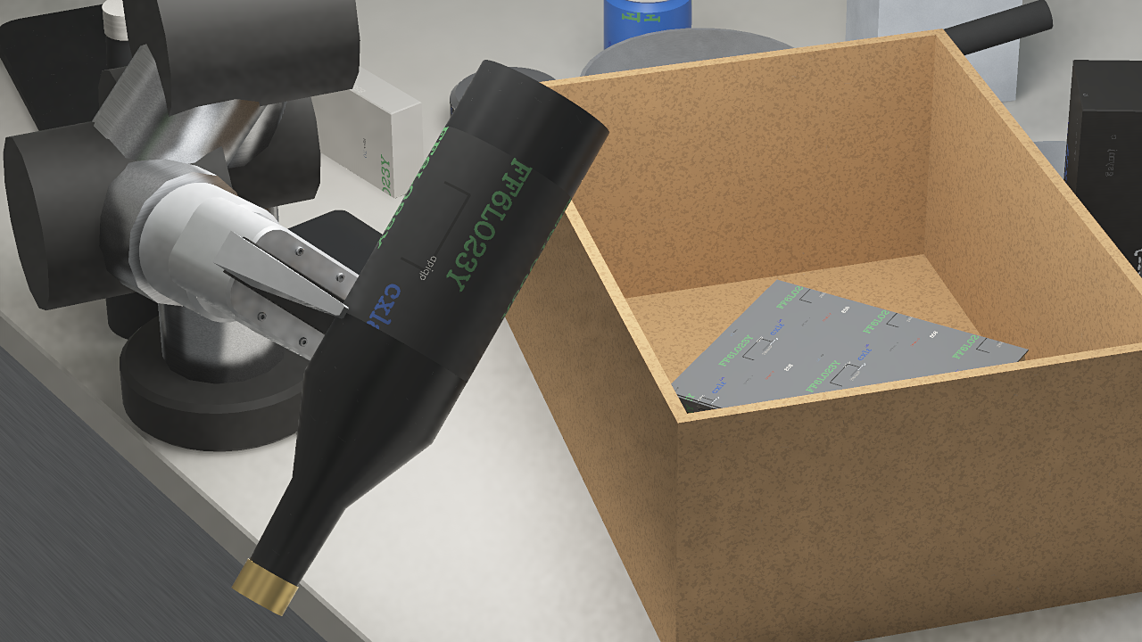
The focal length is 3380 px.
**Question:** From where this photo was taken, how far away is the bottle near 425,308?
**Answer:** 5.6 feet

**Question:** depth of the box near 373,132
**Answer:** 7.7 feet

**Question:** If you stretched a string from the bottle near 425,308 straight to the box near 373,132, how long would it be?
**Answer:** 2.2 feet

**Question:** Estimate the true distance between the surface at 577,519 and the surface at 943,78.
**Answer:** 1.3 feet

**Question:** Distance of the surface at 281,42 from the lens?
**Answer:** 6.2 feet

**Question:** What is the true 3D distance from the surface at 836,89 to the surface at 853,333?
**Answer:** 0.8 feet

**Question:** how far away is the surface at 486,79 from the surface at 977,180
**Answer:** 1.7 feet

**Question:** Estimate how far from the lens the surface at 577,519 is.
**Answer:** 6.7 feet

